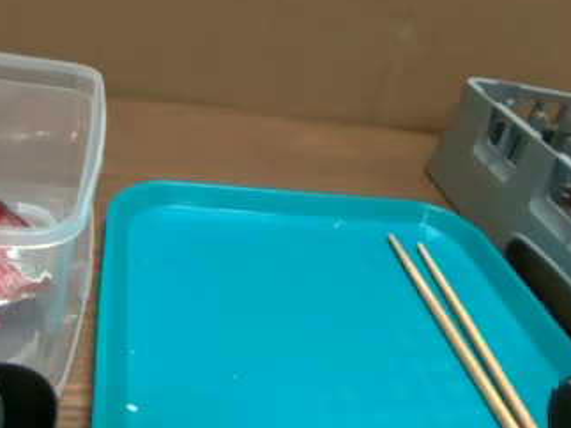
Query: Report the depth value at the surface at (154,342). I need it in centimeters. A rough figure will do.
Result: 32 centimeters
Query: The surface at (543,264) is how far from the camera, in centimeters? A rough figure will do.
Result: 43 centimeters
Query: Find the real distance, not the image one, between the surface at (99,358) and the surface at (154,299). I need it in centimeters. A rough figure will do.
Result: 6 centimeters
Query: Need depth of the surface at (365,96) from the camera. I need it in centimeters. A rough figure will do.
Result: 65 centimeters
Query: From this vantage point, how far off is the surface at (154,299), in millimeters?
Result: 349 millimeters
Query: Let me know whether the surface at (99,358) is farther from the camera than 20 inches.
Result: no
